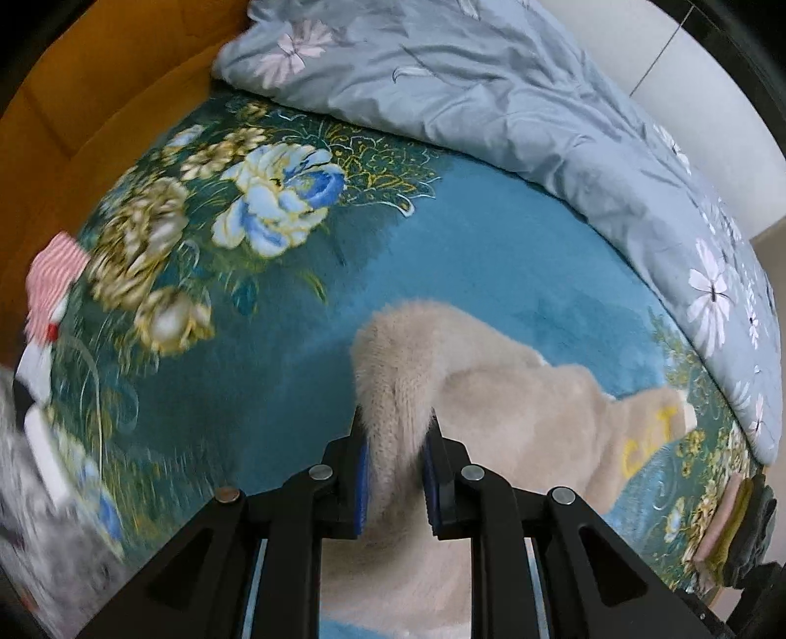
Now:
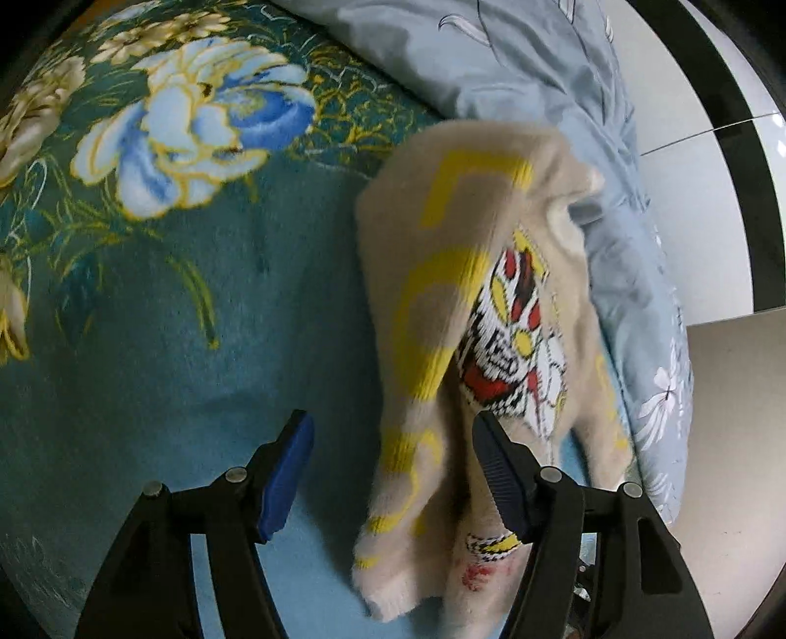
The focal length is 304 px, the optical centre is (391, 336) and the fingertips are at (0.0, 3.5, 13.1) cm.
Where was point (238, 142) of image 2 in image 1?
[309, 206]
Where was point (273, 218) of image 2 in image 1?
[341, 238]
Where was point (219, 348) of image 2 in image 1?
[328, 301]
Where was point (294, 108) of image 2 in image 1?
[332, 178]
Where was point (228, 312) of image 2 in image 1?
[330, 286]
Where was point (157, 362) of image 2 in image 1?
[295, 315]
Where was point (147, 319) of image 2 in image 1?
[287, 299]
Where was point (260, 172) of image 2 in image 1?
[327, 219]
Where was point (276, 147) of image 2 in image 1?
[331, 203]
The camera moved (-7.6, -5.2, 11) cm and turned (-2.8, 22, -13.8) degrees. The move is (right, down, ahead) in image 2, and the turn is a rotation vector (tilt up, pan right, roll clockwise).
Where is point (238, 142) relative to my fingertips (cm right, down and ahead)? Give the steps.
In image 1: (309, 206)
Lens distortion: too large to triangulate
Depth by eye ≈ 17.6 cm
Right of the camera ≈ -11.8 cm
Down from the camera ≈ -15.0 cm
Offset = (right, down, depth) − fingertips = (-11.8, -15.0, 17.6) − (0.0, 3.5, 13.1) = (-11.8, -18.5, 4.5) cm
Between the fingers? no
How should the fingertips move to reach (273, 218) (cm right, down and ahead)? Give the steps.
In image 1: (341, 238)
Lens distortion: too large to triangulate
Depth by eye ≈ 18.7 cm
Right of the camera ≈ -8.1 cm
Down from the camera ≈ -8.1 cm
Offset = (right, down, depth) − fingertips = (-8.1, -8.1, 18.7) − (0.0, 3.5, 13.1) = (-8.1, -11.6, 5.6) cm
Between the fingers? no
